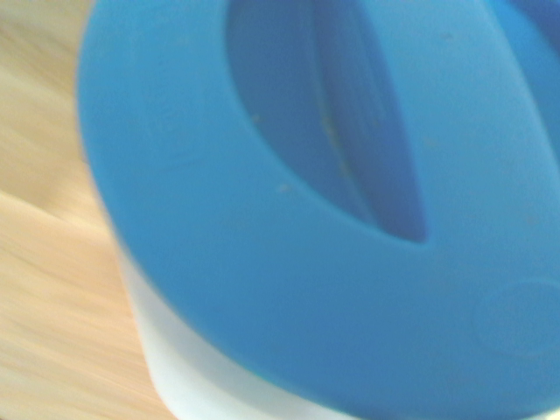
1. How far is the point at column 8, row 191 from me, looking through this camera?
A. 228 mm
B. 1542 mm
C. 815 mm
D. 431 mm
D. 431 mm
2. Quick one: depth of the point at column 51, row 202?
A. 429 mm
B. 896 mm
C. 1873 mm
A. 429 mm
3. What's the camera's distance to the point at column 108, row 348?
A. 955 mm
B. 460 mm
B. 460 mm
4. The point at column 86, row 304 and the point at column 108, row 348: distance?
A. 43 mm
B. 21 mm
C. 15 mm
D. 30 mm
A. 43 mm
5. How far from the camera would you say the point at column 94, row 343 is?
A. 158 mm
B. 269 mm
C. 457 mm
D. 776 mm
C. 457 mm
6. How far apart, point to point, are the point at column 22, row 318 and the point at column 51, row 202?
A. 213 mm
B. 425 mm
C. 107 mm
C. 107 mm
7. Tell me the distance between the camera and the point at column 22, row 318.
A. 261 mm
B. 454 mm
B. 454 mm
